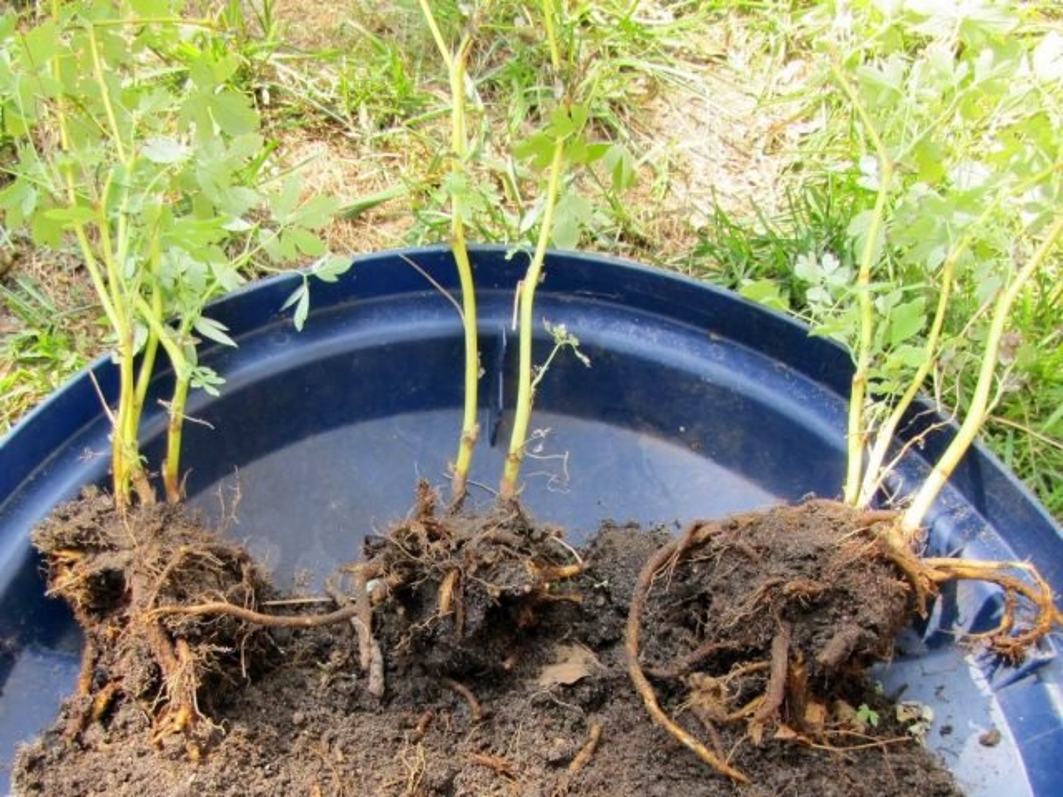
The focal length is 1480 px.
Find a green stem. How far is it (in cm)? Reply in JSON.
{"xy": [864, 299], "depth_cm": 70.9}
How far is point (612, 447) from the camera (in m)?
0.808
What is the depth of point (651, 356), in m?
0.795
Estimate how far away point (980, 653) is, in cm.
70.5
